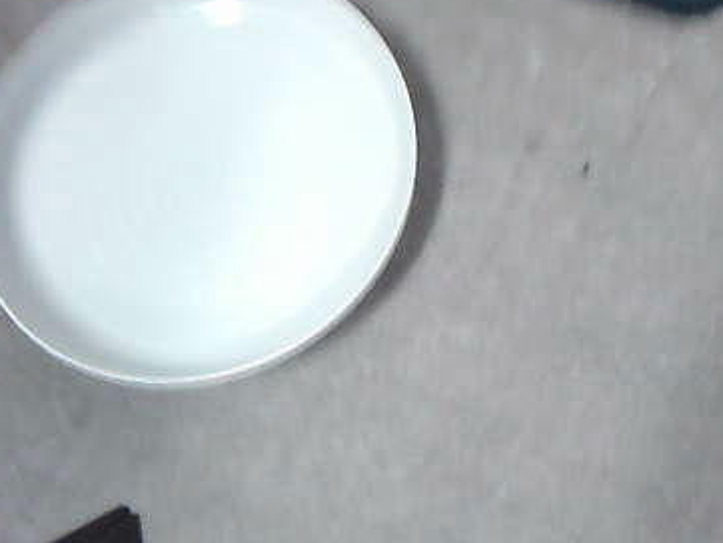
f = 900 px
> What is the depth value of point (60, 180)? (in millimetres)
405 mm
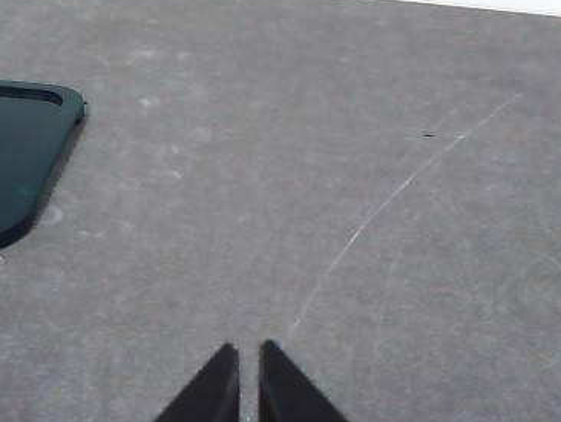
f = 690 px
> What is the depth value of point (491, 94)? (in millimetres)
538 mm
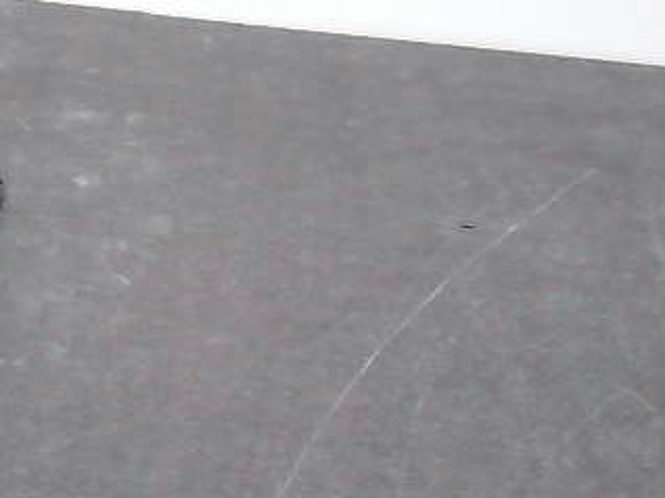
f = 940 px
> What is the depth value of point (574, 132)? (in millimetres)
610 mm
